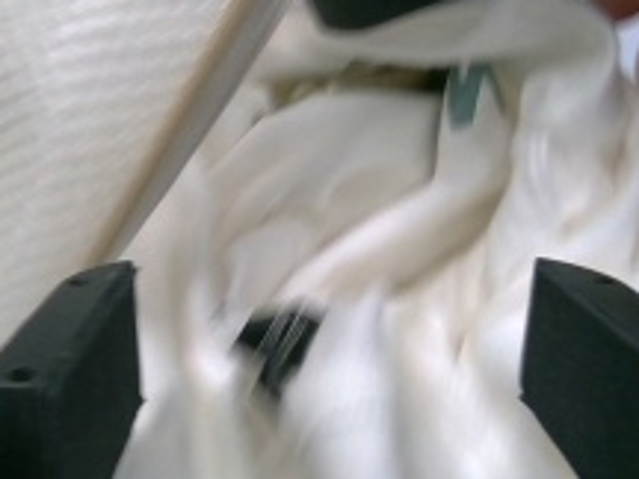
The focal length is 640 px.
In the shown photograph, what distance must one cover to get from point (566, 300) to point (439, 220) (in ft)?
0.315

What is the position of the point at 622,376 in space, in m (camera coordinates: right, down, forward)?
(0.037, 0.017, 0.082)

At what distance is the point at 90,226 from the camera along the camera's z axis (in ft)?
0.460

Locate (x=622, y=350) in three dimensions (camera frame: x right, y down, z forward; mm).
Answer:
(37, 14, 82)

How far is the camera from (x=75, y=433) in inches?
2.76

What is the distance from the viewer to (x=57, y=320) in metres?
0.079

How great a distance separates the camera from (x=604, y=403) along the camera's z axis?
8.4 centimetres

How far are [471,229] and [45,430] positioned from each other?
0.147 metres

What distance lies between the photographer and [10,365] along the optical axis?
0.068 metres

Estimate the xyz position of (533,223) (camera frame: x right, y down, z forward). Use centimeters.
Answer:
(5.8, -0.4, 18.0)

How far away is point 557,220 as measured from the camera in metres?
0.180

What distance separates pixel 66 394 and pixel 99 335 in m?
0.012

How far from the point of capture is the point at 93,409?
3.00 inches

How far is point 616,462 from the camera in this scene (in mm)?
82

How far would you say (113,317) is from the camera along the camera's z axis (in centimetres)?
8.6
